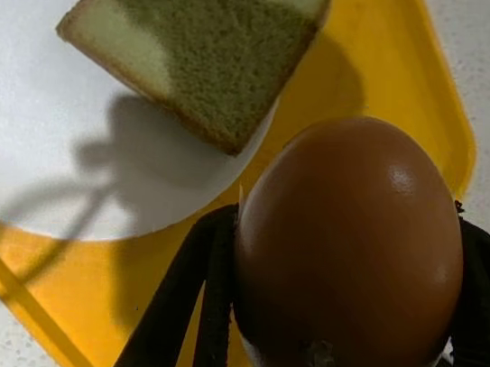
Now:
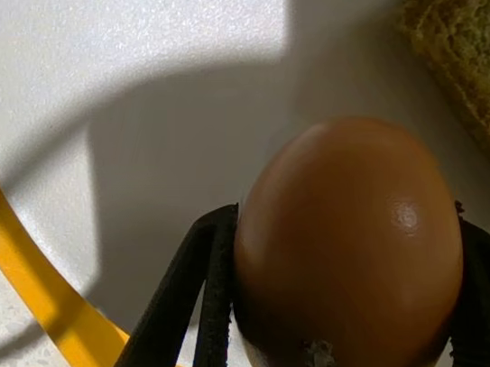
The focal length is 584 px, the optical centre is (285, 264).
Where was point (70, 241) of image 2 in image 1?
out of view
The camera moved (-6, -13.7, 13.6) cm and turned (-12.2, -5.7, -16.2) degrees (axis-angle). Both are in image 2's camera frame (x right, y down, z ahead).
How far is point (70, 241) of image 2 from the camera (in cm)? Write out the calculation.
Same point in image 1: out of view, so can't triangulate
Depth ≈ 12.8 cm
